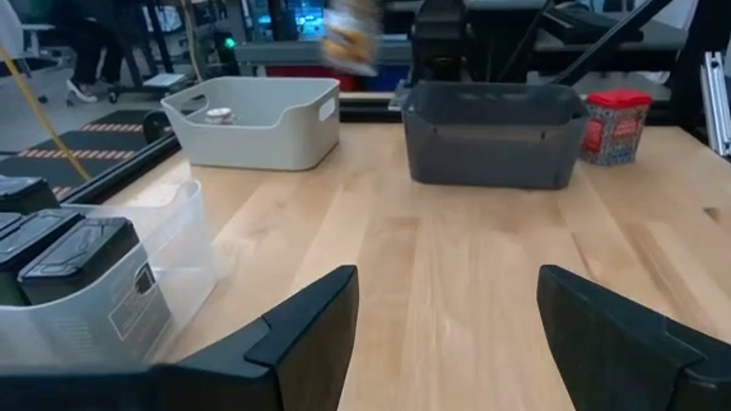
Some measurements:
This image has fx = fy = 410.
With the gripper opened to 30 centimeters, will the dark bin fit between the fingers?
Yes.

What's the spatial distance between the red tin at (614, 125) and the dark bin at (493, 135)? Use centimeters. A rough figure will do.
Around 16 centimeters.

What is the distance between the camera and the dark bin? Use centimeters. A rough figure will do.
Around 42 centimeters.

